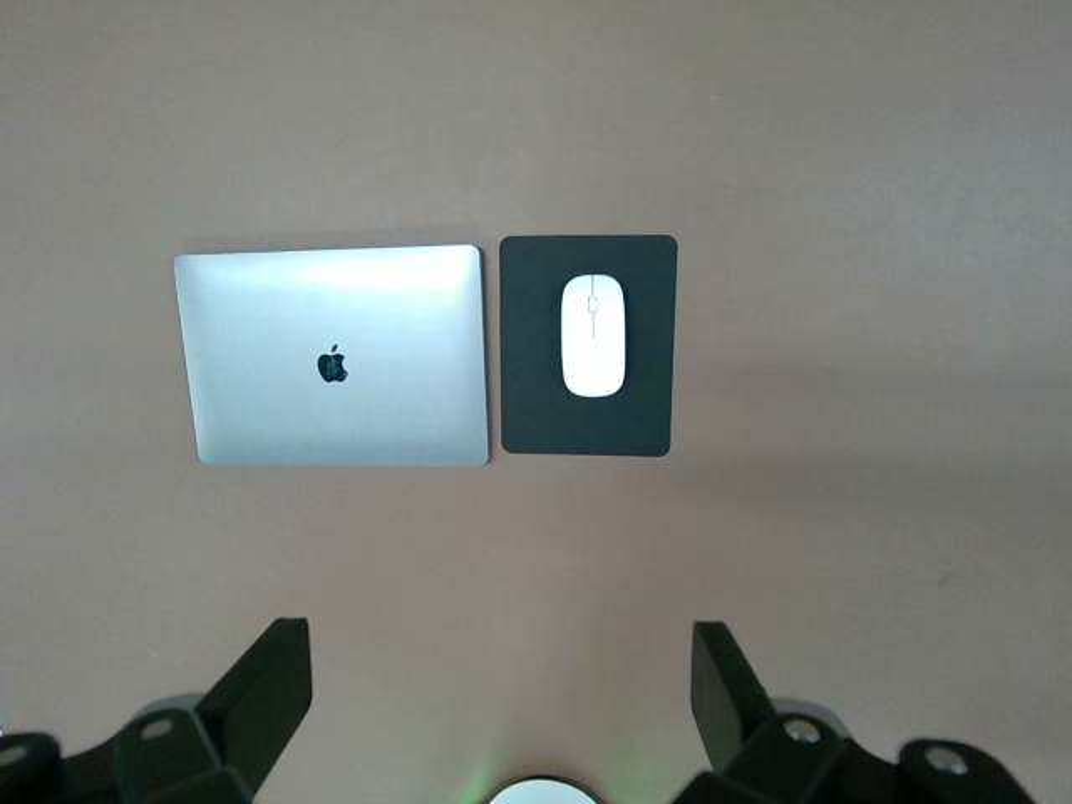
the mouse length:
4 in
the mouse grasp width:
2 in
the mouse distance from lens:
23 in
